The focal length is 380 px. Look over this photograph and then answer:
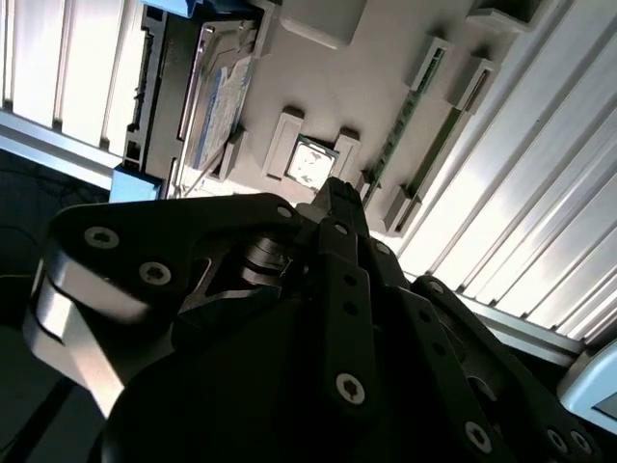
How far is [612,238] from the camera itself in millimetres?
344

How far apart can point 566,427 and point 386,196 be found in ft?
0.826

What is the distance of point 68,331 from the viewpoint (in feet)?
0.241

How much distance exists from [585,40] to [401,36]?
13.3 centimetres

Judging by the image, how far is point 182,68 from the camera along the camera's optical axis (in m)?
0.143

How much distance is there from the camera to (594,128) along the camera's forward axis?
0.298 metres

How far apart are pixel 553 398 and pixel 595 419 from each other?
0.442 m

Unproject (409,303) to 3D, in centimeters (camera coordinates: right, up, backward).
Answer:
(2.7, -1.9, -9.9)

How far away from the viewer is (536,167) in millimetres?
315

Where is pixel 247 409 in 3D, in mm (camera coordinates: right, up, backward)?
(-10, -29, -62)

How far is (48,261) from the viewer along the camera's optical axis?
71 millimetres

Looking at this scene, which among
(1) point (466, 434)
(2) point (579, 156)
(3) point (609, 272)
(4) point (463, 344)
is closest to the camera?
(1) point (466, 434)

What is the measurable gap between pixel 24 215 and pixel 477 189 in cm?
144.5

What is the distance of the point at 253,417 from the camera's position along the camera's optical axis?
0.061 meters

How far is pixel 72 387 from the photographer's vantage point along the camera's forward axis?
104.9cm

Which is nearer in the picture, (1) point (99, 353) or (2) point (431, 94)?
(1) point (99, 353)

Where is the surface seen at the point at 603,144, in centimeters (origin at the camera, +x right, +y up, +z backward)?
(23.8, 6.9, -30.4)

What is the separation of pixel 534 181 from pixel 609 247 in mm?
107

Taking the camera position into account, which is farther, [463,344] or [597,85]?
[597,85]

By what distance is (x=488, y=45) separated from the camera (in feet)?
0.872

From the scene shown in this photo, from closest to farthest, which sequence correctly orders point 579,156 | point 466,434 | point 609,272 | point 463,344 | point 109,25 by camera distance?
point 466,434
point 463,344
point 109,25
point 579,156
point 609,272

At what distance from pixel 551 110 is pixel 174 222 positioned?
0.314 m
